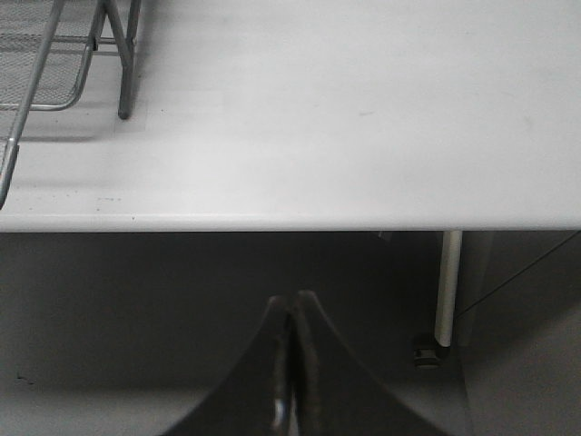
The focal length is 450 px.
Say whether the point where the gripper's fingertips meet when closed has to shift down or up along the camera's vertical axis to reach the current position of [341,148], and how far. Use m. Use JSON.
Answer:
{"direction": "up", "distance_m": 0.090}

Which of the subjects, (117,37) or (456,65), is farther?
(456,65)

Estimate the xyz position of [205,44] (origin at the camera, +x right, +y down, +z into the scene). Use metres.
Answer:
(-0.091, -0.181, 0.498)

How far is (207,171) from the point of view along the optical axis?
1.382 ft

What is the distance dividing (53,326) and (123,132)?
823mm

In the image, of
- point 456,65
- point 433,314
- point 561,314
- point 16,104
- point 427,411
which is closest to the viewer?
point 16,104

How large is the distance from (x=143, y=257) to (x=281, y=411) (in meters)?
1.14

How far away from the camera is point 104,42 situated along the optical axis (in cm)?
47.2

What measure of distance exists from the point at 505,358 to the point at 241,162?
63.4 centimetres

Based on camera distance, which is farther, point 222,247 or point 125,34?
point 222,247

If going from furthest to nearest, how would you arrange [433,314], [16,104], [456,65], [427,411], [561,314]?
[433,314] → [427,411] → [561,314] → [456,65] → [16,104]

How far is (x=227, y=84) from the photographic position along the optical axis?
0.47 meters

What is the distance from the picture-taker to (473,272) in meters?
0.91

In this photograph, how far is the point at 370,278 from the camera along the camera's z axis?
3.771 feet

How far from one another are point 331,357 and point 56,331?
3.792ft

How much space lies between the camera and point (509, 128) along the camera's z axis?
462 millimetres

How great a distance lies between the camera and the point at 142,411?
0.99 m

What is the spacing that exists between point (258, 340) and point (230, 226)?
317mm

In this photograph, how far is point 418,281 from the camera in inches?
45.46

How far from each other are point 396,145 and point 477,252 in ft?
1.79

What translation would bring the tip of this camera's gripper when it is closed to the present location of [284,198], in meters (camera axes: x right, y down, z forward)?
(-0.006, -0.040, 0.295)

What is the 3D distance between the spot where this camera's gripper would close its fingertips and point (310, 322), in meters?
0.02

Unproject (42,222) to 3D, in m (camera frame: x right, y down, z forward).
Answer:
(-0.213, 0.013, 0.392)

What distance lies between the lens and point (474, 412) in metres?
0.93

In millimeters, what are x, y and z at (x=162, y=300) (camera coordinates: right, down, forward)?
(-307, 227, 1098)

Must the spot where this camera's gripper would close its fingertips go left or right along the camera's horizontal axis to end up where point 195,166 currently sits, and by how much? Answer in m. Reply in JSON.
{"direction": "left", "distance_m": 0.090}

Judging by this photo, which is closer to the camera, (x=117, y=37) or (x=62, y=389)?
(x=117, y=37)
